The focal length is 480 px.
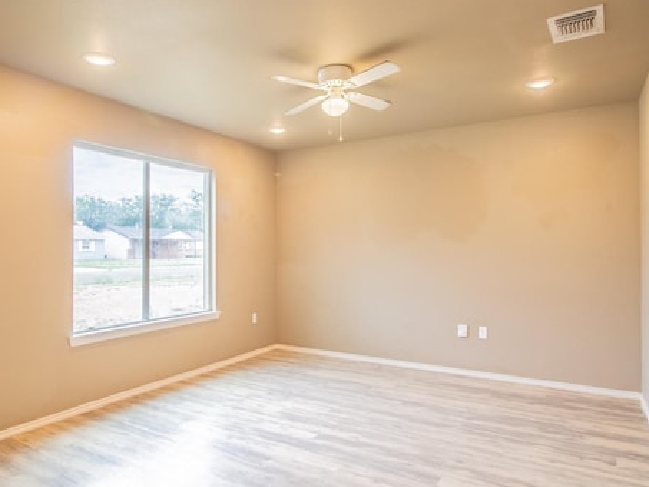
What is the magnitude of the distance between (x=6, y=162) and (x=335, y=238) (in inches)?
135

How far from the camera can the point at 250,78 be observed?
3.46 metres

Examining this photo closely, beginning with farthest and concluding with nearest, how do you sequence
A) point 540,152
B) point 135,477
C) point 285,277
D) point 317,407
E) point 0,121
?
point 285,277
point 540,152
point 317,407
point 0,121
point 135,477

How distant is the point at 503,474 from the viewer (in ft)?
8.84

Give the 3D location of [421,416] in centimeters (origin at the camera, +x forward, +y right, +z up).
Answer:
(362, 73, -131)

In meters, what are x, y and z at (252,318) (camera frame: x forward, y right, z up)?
(5.58, -0.87, -0.90)

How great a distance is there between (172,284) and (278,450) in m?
2.25

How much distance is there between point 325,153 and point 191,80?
7.92ft

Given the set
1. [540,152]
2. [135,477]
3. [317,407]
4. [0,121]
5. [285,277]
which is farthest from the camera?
[285,277]

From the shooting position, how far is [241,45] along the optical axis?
2.93m

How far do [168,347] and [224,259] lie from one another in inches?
46.5

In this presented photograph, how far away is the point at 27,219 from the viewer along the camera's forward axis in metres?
3.21

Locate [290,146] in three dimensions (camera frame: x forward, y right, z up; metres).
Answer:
(5.77, -0.43, 1.16)

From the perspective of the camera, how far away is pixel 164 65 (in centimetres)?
318

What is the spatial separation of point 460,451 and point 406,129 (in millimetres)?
3206

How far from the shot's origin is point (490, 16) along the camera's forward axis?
2705 mm

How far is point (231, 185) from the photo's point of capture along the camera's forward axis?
5266mm

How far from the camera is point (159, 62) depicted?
3.13 metres

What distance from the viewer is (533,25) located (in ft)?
9.29

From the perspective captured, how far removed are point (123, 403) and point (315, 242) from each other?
2.84 meters

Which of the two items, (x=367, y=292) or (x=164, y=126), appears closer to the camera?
(x=164, y=126)

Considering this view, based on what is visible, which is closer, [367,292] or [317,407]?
[317,407]
